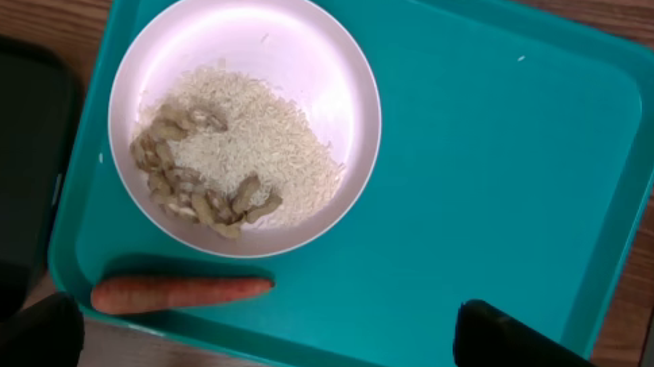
(1) Which side of the gripper, left or right, faces toward the carrot in the camera image?
Solution: left
(2) Which side of the image is free of the carrot, right or left?
Solution: right
